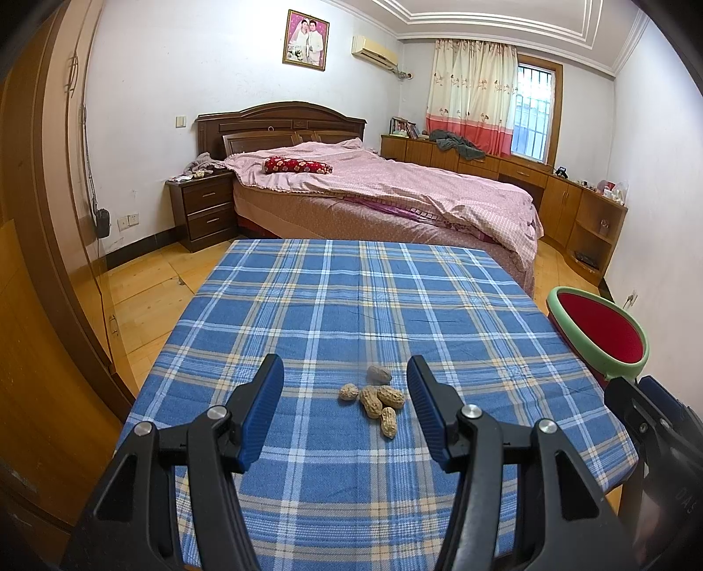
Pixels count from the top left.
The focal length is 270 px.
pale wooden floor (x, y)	(x=150, y=281)
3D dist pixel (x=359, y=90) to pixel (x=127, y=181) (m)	2.75
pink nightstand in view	nope
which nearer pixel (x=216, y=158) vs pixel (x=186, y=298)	pixel (x=186, y=298)
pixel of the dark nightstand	(x=204, y=211)
